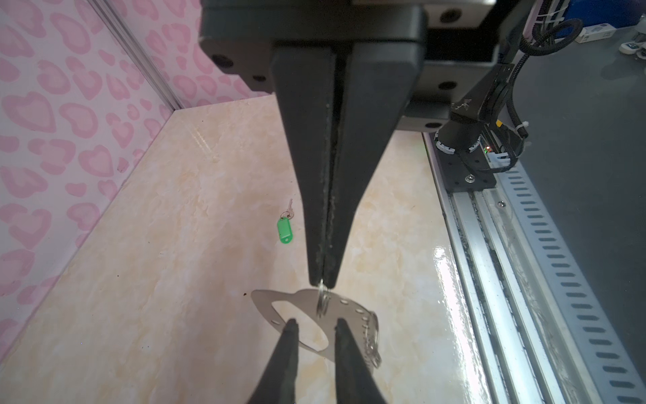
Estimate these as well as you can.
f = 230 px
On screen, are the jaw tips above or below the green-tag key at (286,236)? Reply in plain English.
The jaw tips appear below the green-tag key at (286,236) in the picture.

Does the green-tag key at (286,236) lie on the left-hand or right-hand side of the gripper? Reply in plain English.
Left for the green-tag key at (286,236).

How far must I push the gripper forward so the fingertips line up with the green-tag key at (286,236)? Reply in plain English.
Looks like 25.5 cm.

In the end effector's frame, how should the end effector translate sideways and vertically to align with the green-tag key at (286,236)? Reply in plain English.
It's 4.3 cm left and 13.1 cm down.

